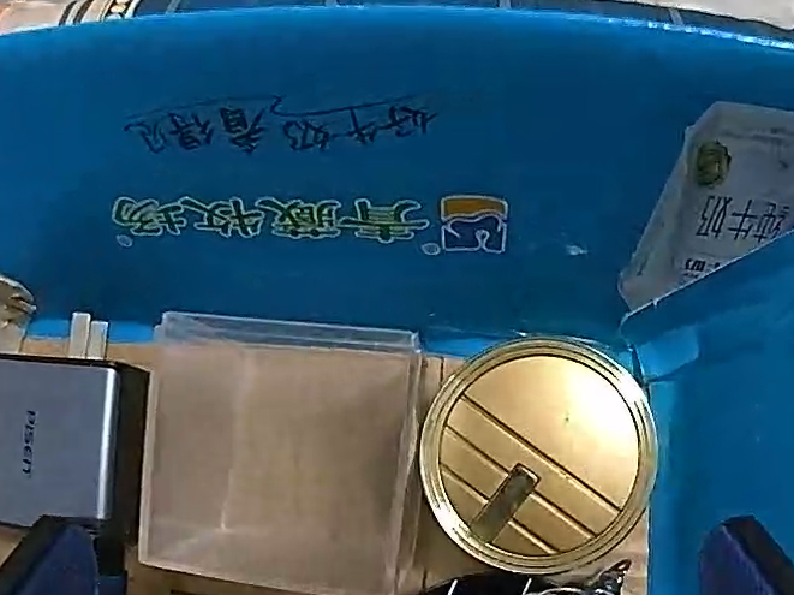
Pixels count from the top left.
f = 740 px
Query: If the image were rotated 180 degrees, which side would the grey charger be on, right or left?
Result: Right
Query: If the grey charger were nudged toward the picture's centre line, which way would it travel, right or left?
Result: Right
